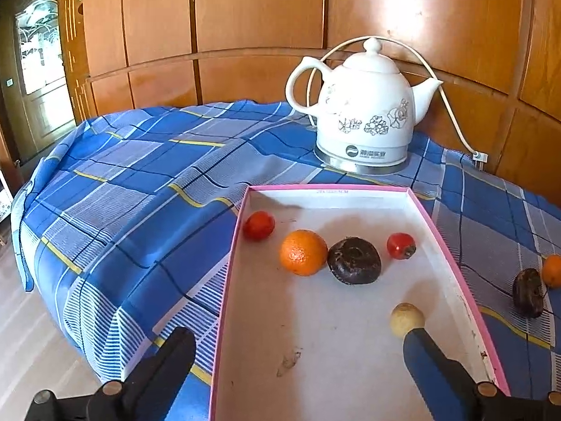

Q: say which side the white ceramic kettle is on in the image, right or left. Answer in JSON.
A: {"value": "right"}
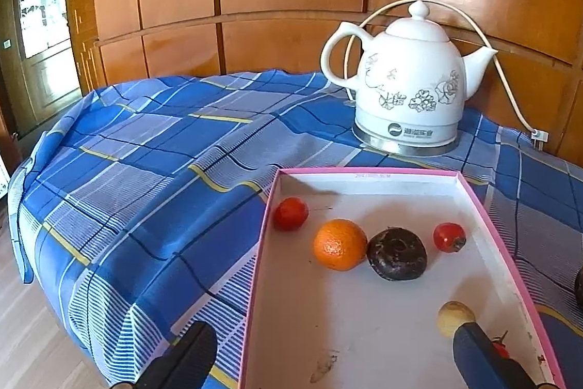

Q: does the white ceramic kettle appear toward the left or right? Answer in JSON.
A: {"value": "right"}
